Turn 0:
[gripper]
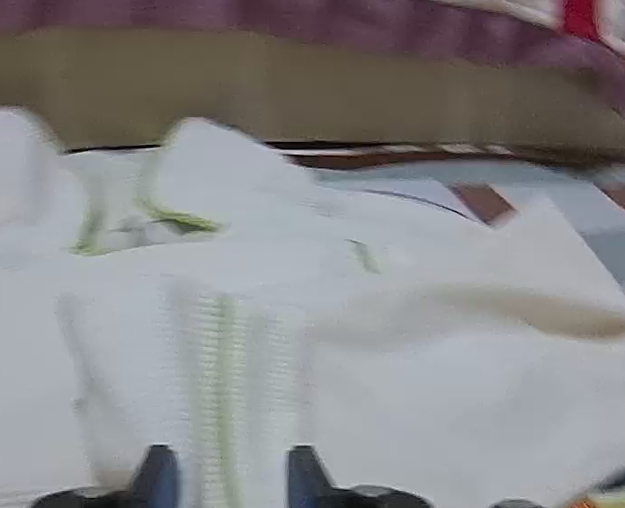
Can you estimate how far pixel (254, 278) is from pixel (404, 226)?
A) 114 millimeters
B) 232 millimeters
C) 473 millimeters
A) 114 millimeters
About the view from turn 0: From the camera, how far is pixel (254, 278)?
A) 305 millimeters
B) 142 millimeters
A) 305 millimeters
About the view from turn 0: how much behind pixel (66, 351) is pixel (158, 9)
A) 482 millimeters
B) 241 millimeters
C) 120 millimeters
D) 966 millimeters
C) 120 millimeters
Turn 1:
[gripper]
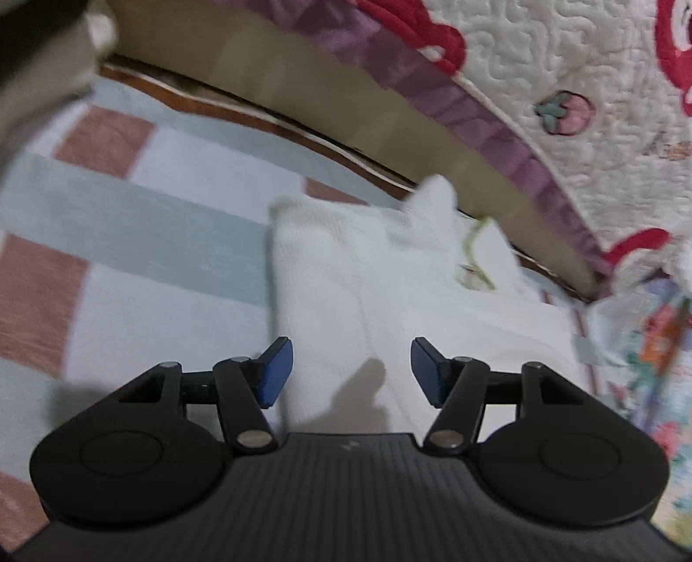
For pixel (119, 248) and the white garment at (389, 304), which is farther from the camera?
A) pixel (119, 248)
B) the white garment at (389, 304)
B) the white garment at (389, 304)
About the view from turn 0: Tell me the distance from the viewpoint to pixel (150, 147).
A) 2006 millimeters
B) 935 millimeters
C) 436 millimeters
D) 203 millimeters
C) 436 millimeters
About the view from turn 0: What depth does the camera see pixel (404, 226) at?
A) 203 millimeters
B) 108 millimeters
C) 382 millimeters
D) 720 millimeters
C) 382 millimeters
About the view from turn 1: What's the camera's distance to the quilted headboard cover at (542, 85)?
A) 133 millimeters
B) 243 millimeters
B) 243 millimeters
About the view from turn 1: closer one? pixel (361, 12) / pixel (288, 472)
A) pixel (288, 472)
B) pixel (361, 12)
A) pixel (288, 472)
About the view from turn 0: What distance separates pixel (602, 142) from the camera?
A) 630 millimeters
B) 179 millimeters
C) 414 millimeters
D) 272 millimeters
A) 630 millimeters
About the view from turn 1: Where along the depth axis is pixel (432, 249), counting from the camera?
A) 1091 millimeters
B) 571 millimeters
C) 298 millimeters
C) 298 millimeters
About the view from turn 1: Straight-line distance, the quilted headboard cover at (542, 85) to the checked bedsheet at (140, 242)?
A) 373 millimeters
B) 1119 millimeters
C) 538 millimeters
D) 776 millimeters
A) 373 millimeters
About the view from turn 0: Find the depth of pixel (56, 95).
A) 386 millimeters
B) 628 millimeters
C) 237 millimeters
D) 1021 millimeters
A) 386 millimeters
